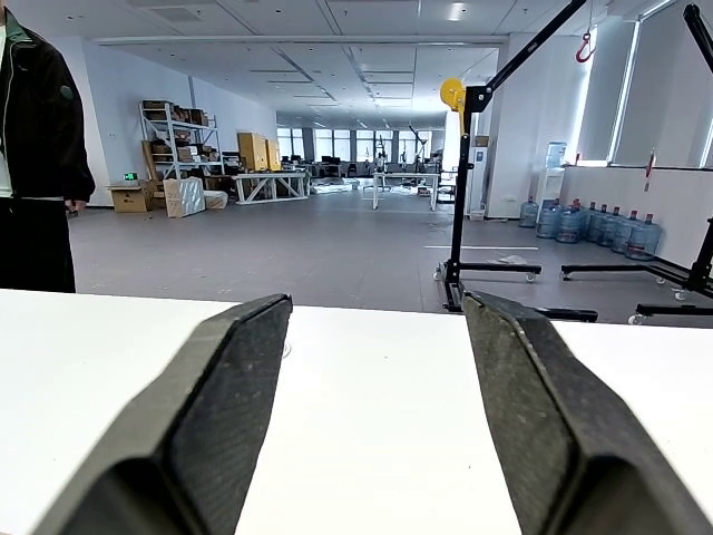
How far away does pixel column 589, row 377 sit from the point where this was shot? Tell me briefly.
Pixel column 589, row 377 appears at a camera distance of 6 centimetres.
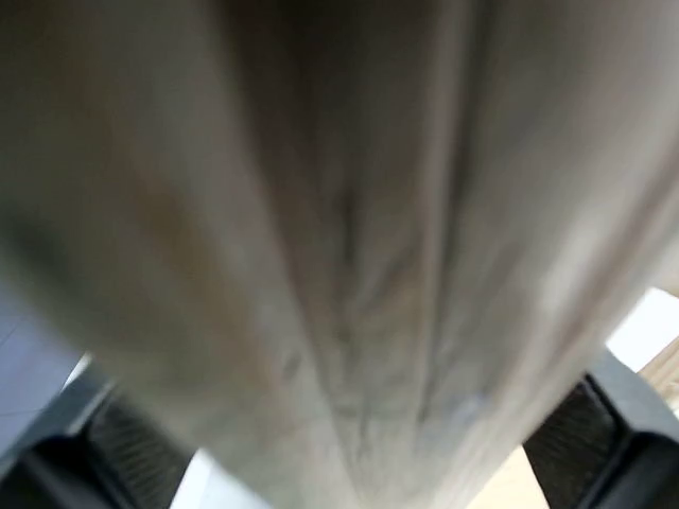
How far away does pixel column 611, row 127 sit from the point where this was shot? Tell me briefly.
Pixel column 611, row 127 appears at a camera distance of 5 centimetres.
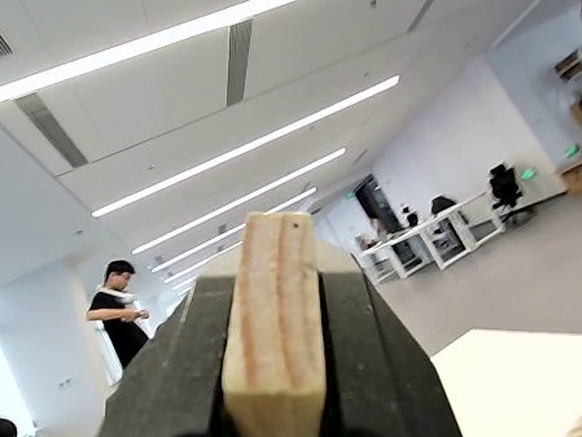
How far away does pixel column 250, row 297 sit from the point where this was shot? Tell me briefly.
Pixel column 250, row 297 appears at a camera distance of 7 centimetres.
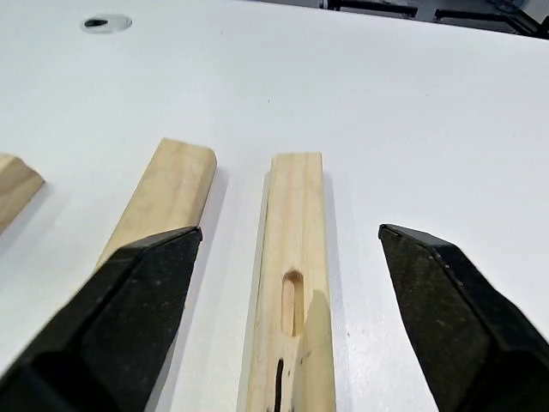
How far away does pixel column 159, row 252 sit from the point where this was shot? Tell me briefly.
Pixel column 159, row 252 appears at a camera distance of 7 centimetres.
